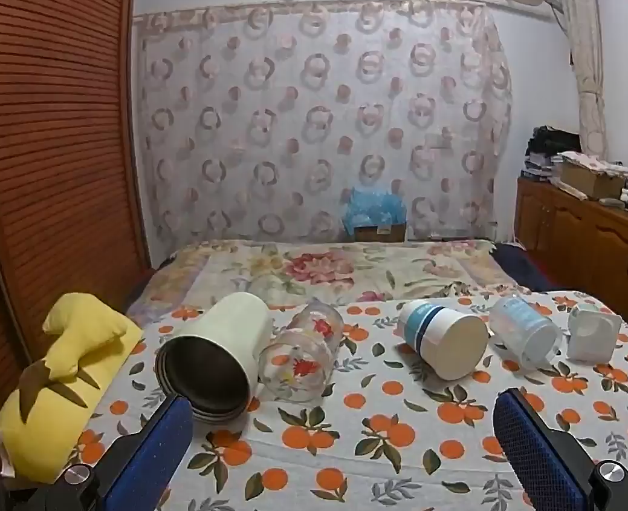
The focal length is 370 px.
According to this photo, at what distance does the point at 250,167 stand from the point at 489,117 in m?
1.507

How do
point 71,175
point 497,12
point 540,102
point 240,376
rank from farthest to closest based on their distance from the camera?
point 540,102 > point 497,12 > point 71,175 > point 240,376

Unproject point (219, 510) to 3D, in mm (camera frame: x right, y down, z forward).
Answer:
(-74, 182, 218)

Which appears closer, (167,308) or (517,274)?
(167,308)

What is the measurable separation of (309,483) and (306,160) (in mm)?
2095

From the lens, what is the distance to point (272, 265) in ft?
4.652

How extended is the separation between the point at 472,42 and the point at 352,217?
137.2 cm

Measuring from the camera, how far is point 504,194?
7.275ft

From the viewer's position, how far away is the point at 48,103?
0.748m

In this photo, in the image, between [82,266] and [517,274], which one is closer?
[82,266]

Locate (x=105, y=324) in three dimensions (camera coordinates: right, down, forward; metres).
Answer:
(-0.376, 0.115, 0.583)

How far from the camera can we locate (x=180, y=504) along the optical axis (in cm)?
22.0

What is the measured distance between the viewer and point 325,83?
204.6 centimetres

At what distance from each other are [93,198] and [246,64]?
4.573ft

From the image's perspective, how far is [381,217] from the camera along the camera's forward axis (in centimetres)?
215.8

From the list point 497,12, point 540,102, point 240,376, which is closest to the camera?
point 240,376

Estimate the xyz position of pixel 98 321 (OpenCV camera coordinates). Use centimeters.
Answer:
(-38.6, 10.8, 57.6)

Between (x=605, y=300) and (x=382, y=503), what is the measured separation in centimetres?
171.1

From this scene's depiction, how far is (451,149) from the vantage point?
211.7 cm

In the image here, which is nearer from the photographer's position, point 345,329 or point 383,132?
point 345,329

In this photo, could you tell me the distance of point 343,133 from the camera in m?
2.147

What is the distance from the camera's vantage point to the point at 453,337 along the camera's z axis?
1.083ft

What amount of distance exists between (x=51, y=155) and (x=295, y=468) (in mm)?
982
